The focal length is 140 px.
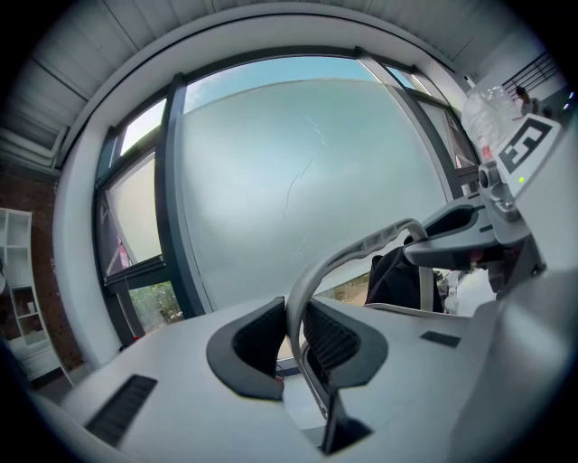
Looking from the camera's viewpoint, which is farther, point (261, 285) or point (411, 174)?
point (411, 174)

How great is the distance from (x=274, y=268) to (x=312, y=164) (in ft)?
1.650

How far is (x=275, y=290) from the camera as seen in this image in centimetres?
56.0

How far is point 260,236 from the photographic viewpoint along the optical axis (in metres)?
0.574

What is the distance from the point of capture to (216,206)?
1.897ft

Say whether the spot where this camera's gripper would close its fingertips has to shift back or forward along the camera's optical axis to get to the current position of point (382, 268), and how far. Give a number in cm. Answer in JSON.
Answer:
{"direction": "forward", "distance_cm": 30.3}

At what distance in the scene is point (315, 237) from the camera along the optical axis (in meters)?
0.578

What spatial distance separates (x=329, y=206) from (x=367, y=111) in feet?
2.362

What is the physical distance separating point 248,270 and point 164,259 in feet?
1.218

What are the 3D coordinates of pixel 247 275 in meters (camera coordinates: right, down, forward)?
(-0.190, 0.199, 0.563)

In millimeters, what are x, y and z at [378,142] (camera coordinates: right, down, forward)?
(506, -501, 623)

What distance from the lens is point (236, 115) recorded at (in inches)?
23.91

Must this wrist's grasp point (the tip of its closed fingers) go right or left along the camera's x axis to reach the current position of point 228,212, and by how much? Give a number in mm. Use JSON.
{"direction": "left", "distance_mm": 283}

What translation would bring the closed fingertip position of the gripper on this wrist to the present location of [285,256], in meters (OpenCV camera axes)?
(-0.028, 0.060, 0.461)

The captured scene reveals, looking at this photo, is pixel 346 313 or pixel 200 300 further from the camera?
pixel 200 300

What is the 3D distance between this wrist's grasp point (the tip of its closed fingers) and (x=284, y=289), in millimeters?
498

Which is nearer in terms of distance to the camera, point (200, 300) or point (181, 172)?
point (200, 300)

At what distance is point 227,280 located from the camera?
56.0 centimetres

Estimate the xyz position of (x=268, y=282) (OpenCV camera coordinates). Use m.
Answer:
(-0.094, 0.229, 0.563)

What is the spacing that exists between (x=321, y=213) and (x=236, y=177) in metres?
0.423

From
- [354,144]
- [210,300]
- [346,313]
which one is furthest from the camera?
[354,144]

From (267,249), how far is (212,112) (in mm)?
878

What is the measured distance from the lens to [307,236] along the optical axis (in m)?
0.578

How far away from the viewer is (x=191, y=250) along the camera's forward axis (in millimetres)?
555

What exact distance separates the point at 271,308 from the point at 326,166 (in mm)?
654

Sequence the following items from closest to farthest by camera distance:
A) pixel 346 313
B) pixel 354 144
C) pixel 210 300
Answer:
pixel 346 313
pixel 210 300
pixel 354 144

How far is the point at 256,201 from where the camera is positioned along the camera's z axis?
582mm
